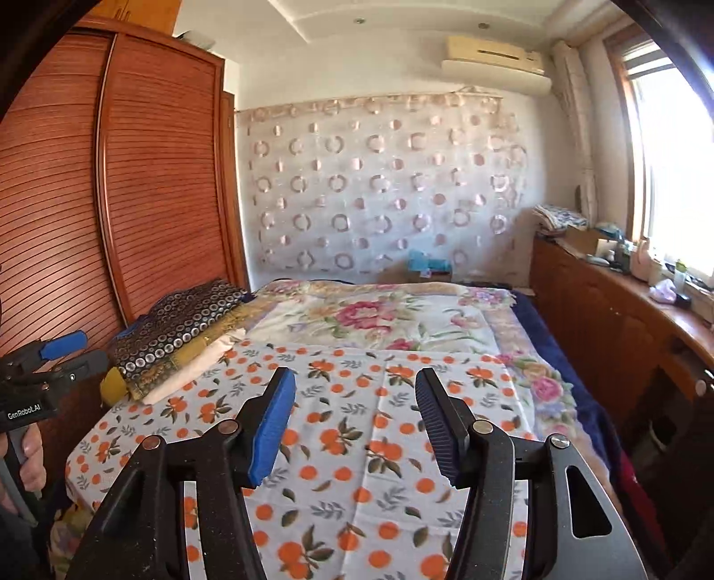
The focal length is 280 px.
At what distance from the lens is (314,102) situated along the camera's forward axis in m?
1.725

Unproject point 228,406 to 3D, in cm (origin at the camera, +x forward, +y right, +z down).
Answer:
(39.6, -20.6, 16.7)

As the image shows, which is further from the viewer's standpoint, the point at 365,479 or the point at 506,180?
the point at 506,180

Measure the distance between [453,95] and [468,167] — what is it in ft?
1.923

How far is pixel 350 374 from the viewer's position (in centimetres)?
47.4

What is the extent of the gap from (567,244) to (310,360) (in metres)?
1.763

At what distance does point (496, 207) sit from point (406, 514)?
2.073 m

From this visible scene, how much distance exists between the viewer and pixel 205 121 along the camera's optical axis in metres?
0.974

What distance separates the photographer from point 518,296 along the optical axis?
1.335 meters

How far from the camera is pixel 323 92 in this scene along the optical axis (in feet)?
5.506

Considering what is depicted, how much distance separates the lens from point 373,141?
180.1 cm

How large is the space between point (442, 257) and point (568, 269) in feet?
3.196

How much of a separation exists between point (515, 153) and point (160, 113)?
7.169 ft

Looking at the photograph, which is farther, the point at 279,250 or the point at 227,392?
the point at 279,250

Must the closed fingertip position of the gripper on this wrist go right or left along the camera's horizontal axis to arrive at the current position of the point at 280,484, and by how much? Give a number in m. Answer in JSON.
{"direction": "left", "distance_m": 0.090}

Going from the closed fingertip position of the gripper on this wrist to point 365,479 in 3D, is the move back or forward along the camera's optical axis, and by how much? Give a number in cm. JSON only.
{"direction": "forward", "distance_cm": 15.1}

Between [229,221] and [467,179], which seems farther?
[467,179]

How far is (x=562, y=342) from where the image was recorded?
1.389m

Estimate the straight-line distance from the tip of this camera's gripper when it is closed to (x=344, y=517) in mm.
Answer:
217

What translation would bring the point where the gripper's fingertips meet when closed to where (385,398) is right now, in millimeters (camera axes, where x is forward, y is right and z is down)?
(289, 46, 113)

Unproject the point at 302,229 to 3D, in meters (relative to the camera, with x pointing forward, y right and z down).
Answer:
(2.181, -0.432, -0.595)

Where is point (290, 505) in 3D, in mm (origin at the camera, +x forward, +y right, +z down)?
(244, -73, 225)

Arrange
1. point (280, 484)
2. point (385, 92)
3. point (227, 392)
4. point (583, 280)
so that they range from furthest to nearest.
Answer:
point (385, 92) → point (583, 280) → point (227, 392) → point (280, 484)

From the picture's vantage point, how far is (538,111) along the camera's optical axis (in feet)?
4.579

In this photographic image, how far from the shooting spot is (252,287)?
2.511 m

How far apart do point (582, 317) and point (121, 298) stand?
2.152m

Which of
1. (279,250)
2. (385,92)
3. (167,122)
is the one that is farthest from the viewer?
(279,250)
